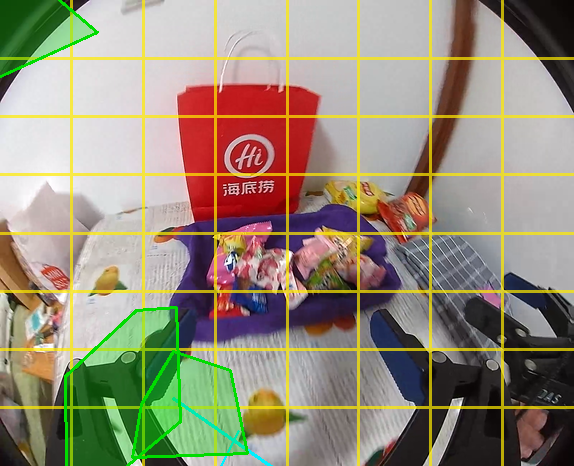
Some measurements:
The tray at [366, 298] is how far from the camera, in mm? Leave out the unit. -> 314
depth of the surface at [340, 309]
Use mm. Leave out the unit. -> 306
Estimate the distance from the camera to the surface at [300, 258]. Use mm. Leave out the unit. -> 377
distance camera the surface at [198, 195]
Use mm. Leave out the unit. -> 382
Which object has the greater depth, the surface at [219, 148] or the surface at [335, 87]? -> surface at [335, 87]
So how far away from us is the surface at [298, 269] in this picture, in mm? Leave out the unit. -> 370
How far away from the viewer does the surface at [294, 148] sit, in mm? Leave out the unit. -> 360
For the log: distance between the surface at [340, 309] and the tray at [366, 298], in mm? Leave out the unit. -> 45
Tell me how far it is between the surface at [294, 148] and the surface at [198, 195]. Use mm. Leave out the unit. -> 197
